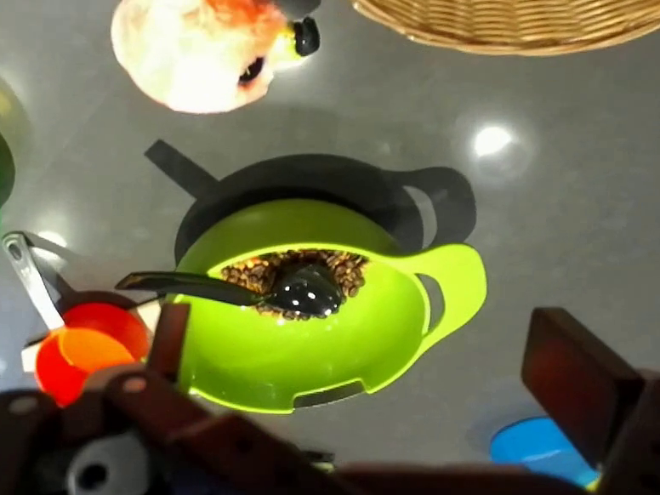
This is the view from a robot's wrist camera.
In the depth comparison of the red cup at x=89, y=344 and the wicker basket at x=531, y=5, the closer one is the wicker basket.
With the surface at x=321, y=332 set to zero depth, the surface at x=419, y=395 sits at 145 millimetres.
From where the picture was taken, the surface at x=520, y=122 is about 438 millimetres away.
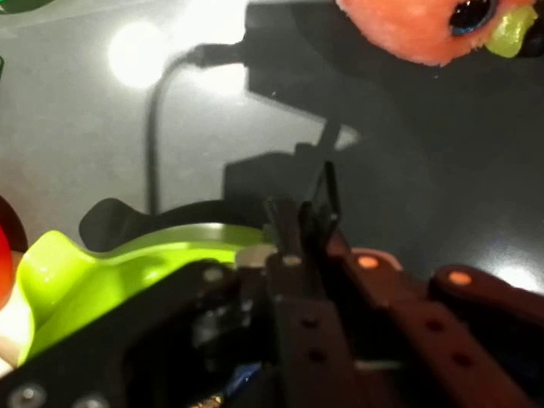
In the depth comparison of the surface at x=459, y=127 and the bowl at x=72, y=290, the closer one is the bowl at x=72, y=290.
From where the picture was taken, the surface at x=468, y=211 is about 320 millimetres away.
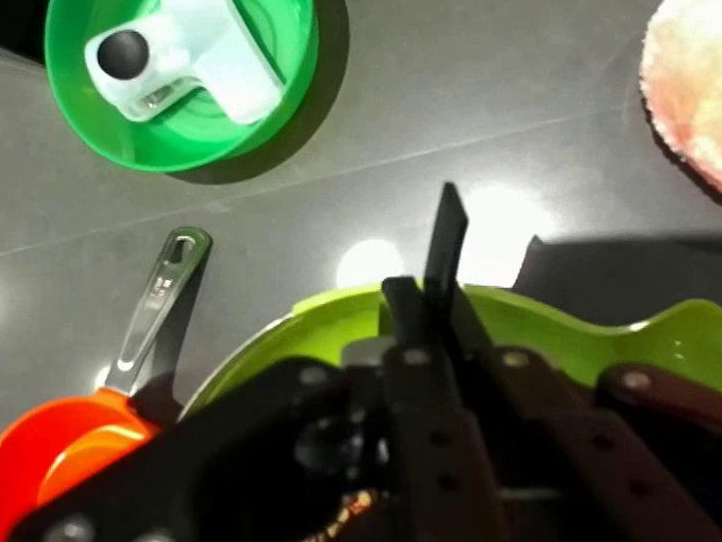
In the depth comparison of the surface at x=686, y=145 and the green bowl at x=80, y=82, the closer one is the surface at x=686, y=145.
From where the picture was taken, the surface at x=112, y=119 is about 320 millimetres away.
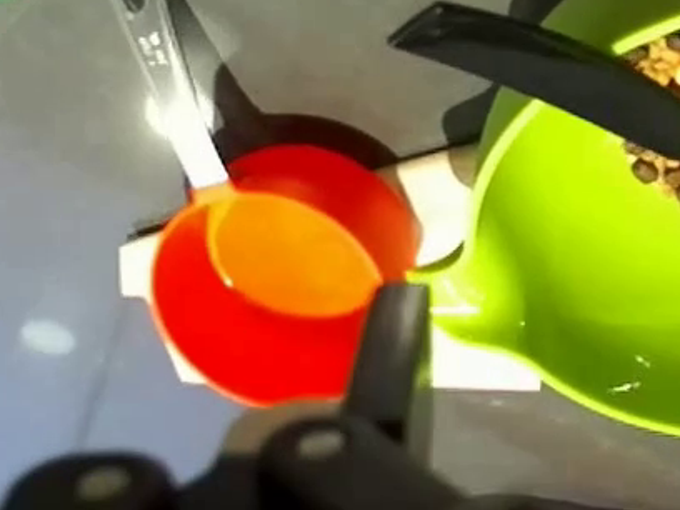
In the depth comparison of the surface at x=79, y=144 and the black spoon at x=574, y=80, the closer one is the black spoon at x=574, y=80.
From where the picture was taken, the red measuring cup at x=275, y=340 is about 498 millimetres away.
